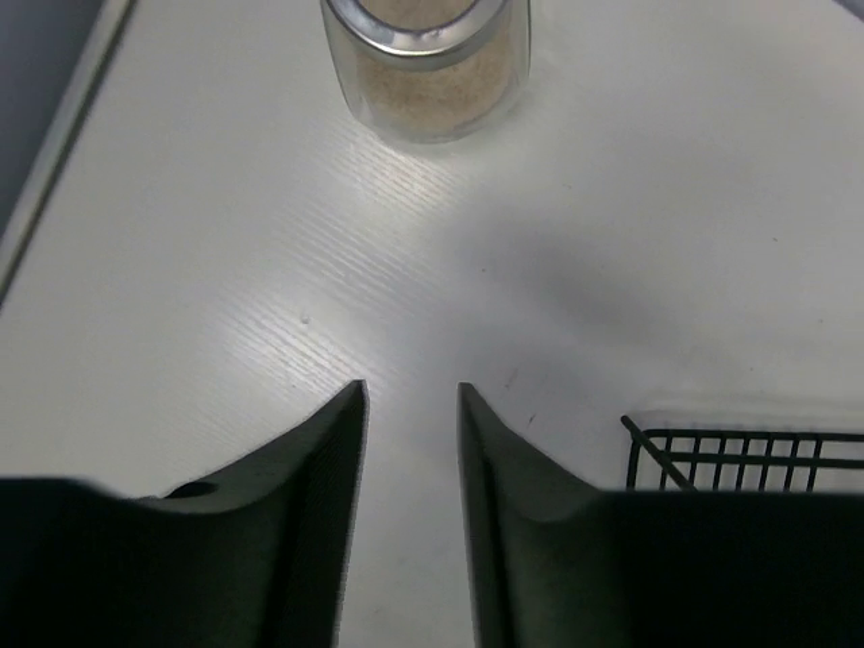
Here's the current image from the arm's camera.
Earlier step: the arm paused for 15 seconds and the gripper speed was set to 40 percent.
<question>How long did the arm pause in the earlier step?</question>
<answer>15 seconds</answer>
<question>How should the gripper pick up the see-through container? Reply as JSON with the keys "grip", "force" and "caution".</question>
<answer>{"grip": "close the fingers around opposite sides of the body", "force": "gentle but firm", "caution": "keep it upright, as it may be breakable and its contents could spill"}</answer>
<question>How much more forward travel do the fingers need to be level with the pale jar at (x=425, y=69)? I need it in inches.</question>
<answer>4</answer>
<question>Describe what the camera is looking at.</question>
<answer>The view looks down on a pale, slightly shiny surface with a few small marks on it. A clear container with a silver rim and tan contents stands at the top, and part of a black wire rack or basket shows at the lower right. Two dark gripper fingers reach in from the bottom edge.</answer>
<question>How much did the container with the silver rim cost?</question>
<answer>The photo can't tell me its price.</answer>
